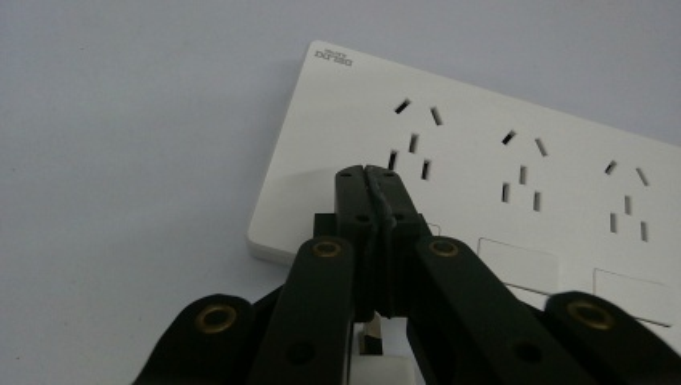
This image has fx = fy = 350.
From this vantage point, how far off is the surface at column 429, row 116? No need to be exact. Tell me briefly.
0.14 meters, roughly.
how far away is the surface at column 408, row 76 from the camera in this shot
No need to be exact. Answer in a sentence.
Its depth is about 0.14 meters.
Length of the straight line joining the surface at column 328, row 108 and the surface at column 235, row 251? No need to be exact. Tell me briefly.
~0.07 meters
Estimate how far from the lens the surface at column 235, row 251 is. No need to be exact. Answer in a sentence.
The camera is 0.14 meters from the surface at column 235, row 251.
